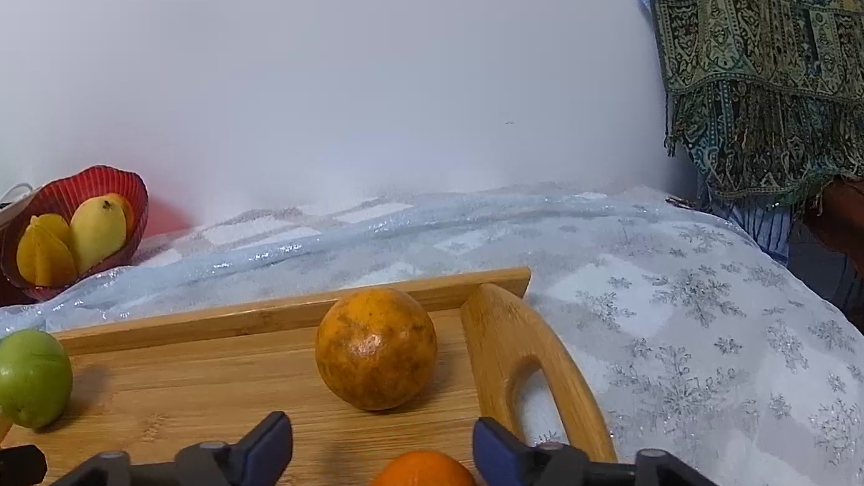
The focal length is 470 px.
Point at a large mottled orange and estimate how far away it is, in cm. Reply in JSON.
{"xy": [377, 341], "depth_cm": 18.3}
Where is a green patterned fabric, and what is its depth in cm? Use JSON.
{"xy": [748, 121], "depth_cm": 37.3}
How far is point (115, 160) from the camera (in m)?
0.59
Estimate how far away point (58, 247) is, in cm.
41.9
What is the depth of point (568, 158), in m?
0.58
